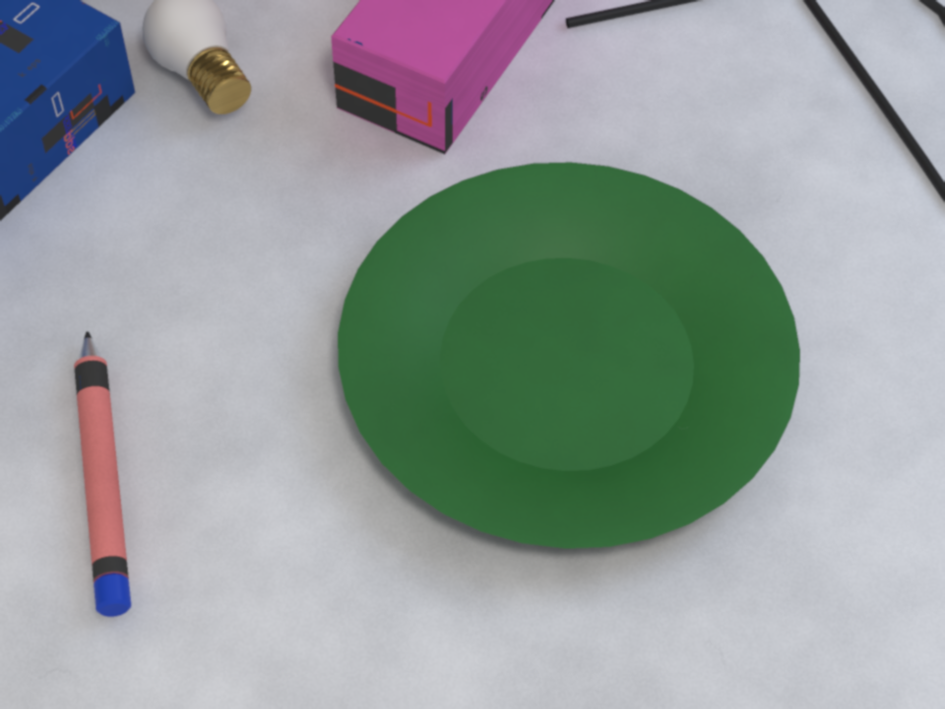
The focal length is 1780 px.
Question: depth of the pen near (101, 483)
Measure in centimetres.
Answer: 52.8

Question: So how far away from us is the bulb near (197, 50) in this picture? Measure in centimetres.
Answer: 60.6

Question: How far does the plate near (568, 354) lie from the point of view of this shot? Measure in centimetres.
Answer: 56.2

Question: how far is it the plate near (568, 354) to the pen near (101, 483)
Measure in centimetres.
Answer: 14.9

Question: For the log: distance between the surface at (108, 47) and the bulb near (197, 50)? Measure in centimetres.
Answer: 3.0

